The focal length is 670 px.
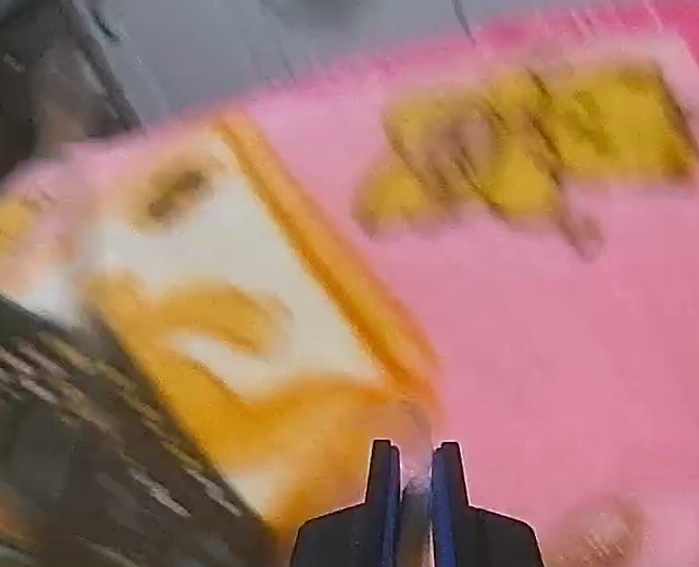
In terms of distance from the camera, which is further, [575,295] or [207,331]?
[207,331]

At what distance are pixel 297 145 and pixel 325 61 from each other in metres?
1.015

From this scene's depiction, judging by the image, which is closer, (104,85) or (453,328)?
(453,328)

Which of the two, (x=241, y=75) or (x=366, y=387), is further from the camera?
(x=241, y=75)

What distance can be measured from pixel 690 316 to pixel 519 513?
113 millimetres

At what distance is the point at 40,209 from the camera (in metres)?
0.634

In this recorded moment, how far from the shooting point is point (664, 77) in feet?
1.317

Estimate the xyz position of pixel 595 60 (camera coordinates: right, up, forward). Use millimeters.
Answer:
(178, 166, 450)

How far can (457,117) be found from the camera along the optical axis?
17.71 inches

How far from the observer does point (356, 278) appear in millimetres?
357

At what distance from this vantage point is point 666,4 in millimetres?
487

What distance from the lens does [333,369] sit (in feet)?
1.022

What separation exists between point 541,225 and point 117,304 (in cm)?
27.7

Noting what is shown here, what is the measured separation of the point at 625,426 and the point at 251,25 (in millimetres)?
1362

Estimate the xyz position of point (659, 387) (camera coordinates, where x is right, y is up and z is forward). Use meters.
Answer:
(0.120, -0.040, 0.238)

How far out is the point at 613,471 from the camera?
0.719 ft

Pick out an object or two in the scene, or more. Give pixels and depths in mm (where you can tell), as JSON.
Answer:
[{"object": "black holder", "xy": [73, 445]}, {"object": "pink blanket", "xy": [638, 348], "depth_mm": 255}]

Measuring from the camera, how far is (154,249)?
0.470 meters
